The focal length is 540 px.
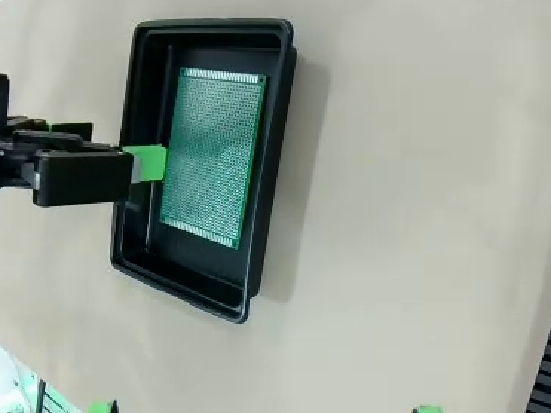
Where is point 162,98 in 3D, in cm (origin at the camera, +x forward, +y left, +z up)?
(39.6, 8.6, 8.4)

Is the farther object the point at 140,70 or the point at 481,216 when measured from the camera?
the point at 140,70

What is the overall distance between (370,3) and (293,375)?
245 millimetres

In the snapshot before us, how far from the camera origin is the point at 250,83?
1.154ft

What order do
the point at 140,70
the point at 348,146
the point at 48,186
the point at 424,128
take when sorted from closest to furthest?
the point at 48,186
the point at 424,128
the point at 348,146
the point at 140,70

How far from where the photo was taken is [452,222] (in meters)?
0.283

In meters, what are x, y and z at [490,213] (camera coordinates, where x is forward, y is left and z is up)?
(0.270, -0.116, -0.002)

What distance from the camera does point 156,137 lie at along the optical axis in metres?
0.400

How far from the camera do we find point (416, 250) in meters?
0.295

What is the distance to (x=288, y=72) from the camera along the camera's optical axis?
1.025 ft

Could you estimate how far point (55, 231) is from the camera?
49.8cm

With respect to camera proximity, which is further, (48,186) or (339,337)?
(339,337)

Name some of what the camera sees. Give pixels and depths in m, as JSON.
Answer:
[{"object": "tray", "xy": [196, 271], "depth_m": 0.387}]

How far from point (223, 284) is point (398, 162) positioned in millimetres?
150

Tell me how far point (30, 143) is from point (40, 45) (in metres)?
0.272

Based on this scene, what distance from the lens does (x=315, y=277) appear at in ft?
1.092

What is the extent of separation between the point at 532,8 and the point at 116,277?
378 mm

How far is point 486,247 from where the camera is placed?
0.272 m
